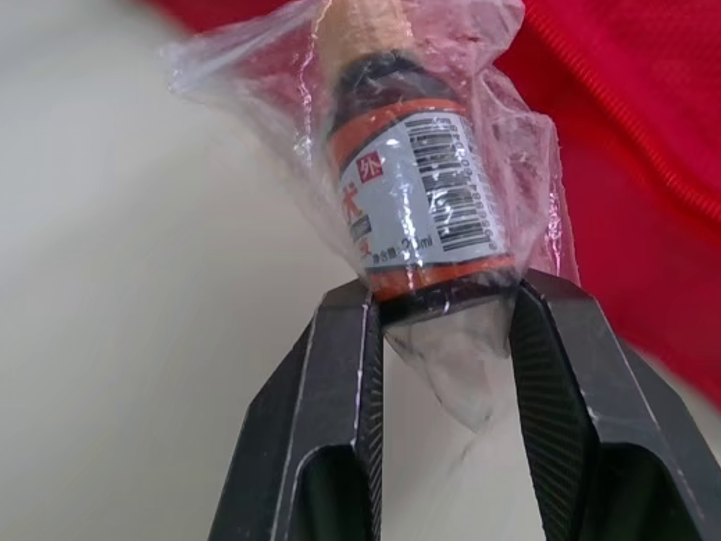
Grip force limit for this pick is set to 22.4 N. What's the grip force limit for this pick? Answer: The grip force limit is 22.4 N.
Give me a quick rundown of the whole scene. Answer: Two dark gripper jaws reach up from the bottom of the frame, around the lower end of a small dark bottle in a clear plastic bag. The bottle has a white and orange label with a barcode and Chinese text. Behind it are a pale, plain surface and some red fabric on the right.
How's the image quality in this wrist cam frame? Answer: It's a bit soft and grainy, but the main shapes and the barcode are still easy to make out.
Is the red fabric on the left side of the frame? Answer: No, it's along the top and right side.
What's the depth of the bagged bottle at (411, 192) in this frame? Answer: Approx. 8.2 centimeters
